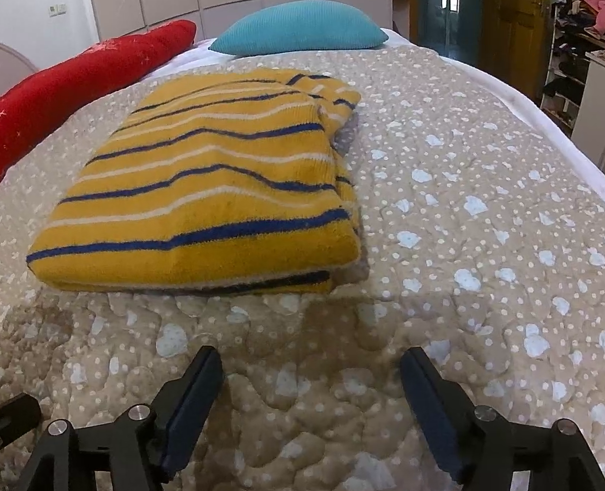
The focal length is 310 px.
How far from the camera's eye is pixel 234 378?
11.8 cm

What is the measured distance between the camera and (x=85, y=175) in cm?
17.8

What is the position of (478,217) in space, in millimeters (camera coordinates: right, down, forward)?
(110, -20, 172)

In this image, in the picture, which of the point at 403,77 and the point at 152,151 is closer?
the point at 152,151

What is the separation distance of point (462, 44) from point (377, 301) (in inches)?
124.41

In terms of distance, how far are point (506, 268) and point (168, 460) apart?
0.172 metres

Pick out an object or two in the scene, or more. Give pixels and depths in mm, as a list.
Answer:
- sweater [211, 195]: 134 mm
- teal pillow [301, 33]: 607 mm

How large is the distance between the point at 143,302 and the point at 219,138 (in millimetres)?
104

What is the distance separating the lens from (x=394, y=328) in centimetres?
12.8

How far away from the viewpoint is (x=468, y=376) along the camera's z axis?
10.7 centimetres

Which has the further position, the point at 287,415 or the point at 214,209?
the point at 214,209

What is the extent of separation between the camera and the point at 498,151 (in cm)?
23.0

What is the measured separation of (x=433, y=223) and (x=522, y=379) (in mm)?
102

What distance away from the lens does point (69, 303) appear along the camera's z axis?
15.1 cm

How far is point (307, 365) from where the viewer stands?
0.395 ft

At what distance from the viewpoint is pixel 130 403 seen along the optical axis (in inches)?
4.33

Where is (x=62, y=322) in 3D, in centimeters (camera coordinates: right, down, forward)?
(-14.7, 4.3, 14.2)

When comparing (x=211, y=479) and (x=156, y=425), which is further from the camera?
(x=211, y=479)
